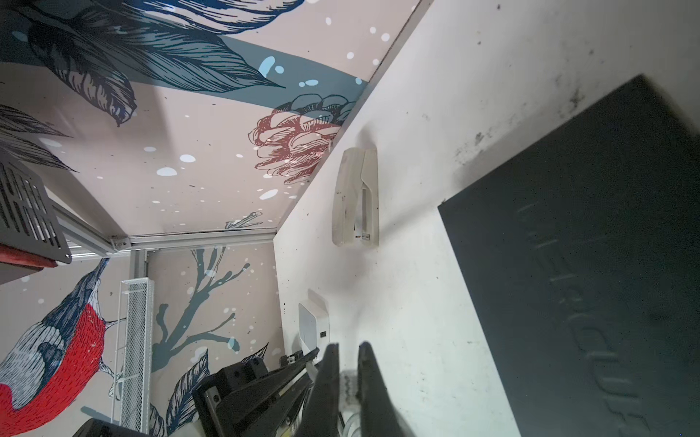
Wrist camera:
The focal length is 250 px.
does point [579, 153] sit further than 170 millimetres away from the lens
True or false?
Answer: false
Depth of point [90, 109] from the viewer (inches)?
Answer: about 11.8 inches
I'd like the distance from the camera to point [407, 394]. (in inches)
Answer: about 9.5 inches
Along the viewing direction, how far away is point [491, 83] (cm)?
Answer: about 15.8 centimetres
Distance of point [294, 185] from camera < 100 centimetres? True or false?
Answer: true
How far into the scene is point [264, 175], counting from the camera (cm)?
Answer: about 51.0 centimetres
